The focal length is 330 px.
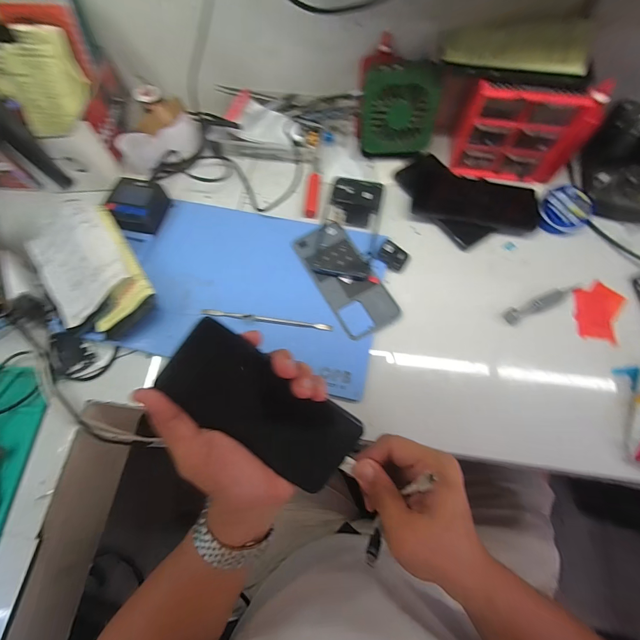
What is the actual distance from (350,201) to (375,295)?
149mm

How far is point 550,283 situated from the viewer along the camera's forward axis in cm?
40.3

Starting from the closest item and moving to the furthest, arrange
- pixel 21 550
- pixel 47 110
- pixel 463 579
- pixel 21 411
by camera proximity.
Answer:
pixel 463 579
pixel 21 550
pixel 21 411
pixel 47 110

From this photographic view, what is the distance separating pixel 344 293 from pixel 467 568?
0.932 feet

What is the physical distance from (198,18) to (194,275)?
0.305 metres

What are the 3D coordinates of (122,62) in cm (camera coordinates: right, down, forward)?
(-28.0, -36.5, 46.3)

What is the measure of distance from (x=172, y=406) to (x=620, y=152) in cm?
59.5

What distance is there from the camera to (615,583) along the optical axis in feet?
2.895

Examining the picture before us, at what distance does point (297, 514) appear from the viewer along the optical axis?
501mm

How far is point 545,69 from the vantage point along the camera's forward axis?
0.370 m

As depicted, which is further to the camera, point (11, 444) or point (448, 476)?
point (11, 444)

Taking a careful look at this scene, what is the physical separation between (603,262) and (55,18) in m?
0.747

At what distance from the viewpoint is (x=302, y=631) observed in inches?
11.93

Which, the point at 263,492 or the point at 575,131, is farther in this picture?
the point at 575,131

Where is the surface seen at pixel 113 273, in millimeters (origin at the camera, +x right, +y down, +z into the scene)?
(-233, -53, 369)

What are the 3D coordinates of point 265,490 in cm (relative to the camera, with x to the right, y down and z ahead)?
(-4.2, 12.9, 24.8)

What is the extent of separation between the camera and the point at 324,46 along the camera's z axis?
44.9 centimetres

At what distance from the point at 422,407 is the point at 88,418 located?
24.92 inches

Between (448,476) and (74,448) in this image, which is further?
(74,448)

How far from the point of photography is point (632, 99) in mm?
394

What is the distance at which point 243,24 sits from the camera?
43.6 cm

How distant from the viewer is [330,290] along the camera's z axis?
16.07 inches

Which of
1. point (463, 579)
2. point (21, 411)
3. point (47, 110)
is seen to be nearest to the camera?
point (463, 579)
